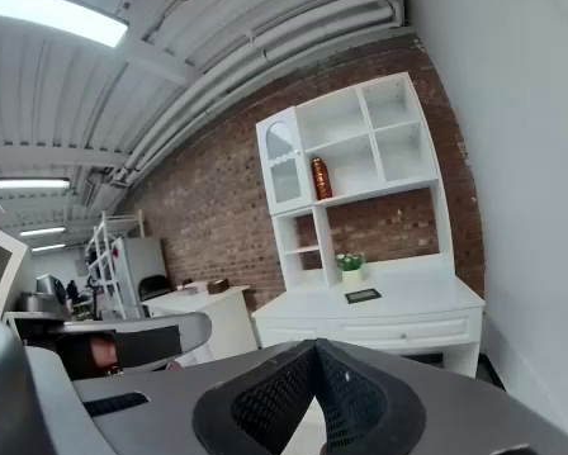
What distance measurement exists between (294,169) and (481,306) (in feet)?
3.686

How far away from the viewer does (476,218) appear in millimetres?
846

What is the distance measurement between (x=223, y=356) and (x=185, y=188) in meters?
1.865

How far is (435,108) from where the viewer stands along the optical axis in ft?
3.130

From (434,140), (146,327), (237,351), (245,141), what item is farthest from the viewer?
(245,141)

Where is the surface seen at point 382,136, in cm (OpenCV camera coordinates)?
(53.4, -53.3, 95.0)

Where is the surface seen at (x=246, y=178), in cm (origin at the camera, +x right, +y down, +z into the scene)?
(-34.2, -44.8, 174.0)

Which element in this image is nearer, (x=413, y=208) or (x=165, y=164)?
(x=413, y=208)

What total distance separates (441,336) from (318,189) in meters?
0.970

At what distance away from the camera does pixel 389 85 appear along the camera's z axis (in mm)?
889

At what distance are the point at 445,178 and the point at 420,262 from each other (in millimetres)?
580

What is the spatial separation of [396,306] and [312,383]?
710 mm

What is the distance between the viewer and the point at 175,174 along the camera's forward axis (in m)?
2.350

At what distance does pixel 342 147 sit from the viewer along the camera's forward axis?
42.78 inches

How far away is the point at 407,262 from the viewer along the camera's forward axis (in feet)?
3.326

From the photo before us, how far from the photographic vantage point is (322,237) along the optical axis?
43.97 inches

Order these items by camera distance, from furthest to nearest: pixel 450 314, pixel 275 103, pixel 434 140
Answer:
pixel 275 103, pixel 434 140, pixel 450 314

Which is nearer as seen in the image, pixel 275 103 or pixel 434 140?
pixel 434 140

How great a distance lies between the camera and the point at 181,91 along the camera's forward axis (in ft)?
5.169

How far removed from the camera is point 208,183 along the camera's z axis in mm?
2008

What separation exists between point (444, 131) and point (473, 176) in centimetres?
35.8

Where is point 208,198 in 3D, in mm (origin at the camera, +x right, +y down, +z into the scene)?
(-799, -314, 2012)

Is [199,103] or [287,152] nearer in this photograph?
[287,152]
